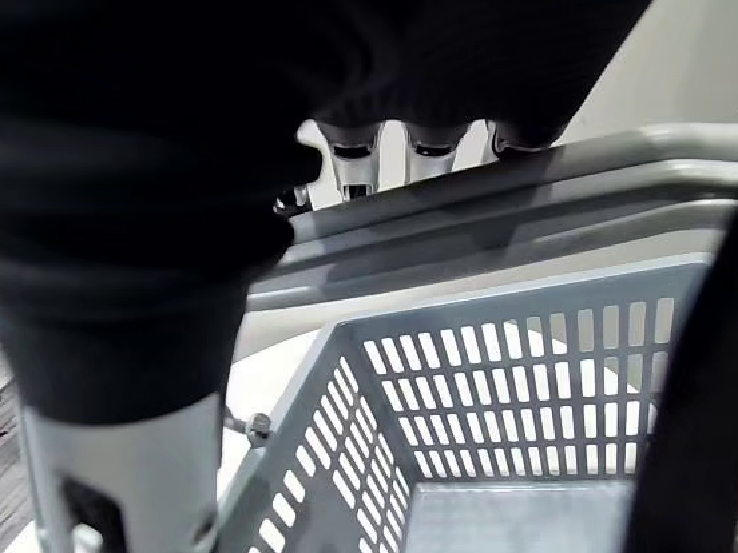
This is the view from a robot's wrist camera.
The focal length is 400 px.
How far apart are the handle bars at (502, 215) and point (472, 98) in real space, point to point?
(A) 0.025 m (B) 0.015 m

(A)

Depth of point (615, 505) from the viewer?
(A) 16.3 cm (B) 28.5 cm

(B)

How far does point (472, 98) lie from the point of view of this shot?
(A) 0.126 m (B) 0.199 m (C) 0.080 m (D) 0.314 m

(C)

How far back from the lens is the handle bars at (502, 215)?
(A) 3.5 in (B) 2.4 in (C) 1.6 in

(A)

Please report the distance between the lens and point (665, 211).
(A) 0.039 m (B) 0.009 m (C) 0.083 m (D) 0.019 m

(C)

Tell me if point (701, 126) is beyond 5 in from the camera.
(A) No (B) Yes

(A)

